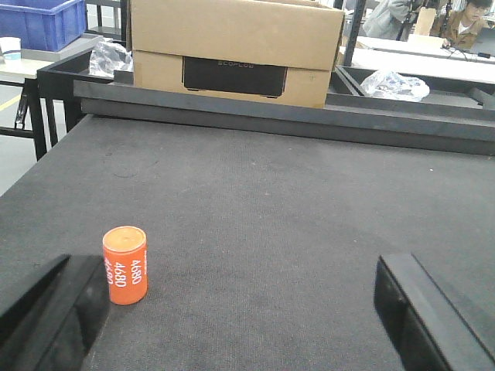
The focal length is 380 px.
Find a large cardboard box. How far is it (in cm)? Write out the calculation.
Location: (260, 50)
Edge pixels: (132, 35), (335, 56)
Apparent size = sqrt((335 - 132)**2 + (56 - 35)**2) = 204 px
Physical size ~ 46.2 cm
Depth = focal length * physical size / apparent size = 380 * 46.2 / 204 = 86.1 cm
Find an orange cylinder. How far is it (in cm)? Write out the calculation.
Location: (124, 243)
Edge pixels: (124, 226), (126, 304)
Apparent size = sqrt((126 - 124)**2 + (304 - 226)**2) = 78 px
Physical size ~ 8.8 cm
Depth = focal length * physical size / apparent size = 380 * 8.8 / 78 = 42.9 cm
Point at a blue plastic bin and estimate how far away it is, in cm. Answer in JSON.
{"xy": [47, 25], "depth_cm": 141.0}
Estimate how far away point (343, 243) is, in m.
0.59
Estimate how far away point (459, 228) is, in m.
0.67
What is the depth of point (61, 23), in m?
1.50
